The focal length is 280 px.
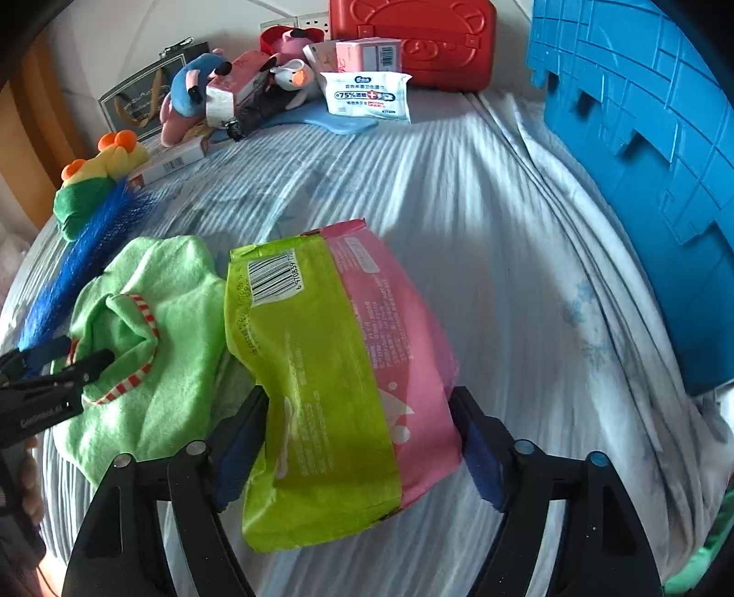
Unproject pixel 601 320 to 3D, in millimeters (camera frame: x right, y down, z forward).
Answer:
(174, 5, 151)

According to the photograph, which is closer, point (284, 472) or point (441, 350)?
point (284, 472)

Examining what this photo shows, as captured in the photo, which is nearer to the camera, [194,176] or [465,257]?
[465,257]

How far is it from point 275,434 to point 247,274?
78 mm

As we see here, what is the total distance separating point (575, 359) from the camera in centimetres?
14.6

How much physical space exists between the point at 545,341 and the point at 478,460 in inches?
4.60

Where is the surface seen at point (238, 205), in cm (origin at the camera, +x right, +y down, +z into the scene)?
(-11.7, -10.2, 23.8)

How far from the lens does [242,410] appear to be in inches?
3.50

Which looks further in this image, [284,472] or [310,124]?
[310,124]

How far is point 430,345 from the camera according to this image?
10.4cm

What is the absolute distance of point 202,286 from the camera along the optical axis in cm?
17.2

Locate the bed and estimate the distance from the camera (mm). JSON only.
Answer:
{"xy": [482, 220], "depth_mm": 210}

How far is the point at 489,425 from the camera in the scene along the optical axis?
8.2 cm

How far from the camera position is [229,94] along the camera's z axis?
25.7cm

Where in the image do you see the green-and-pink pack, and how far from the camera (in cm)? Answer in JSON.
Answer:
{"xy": [339, 367], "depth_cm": 10.0}

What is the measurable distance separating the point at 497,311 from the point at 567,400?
76mm

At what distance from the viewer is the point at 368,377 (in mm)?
98

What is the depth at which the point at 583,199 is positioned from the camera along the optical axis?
0.671ft

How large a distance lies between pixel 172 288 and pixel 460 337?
0.675 ft
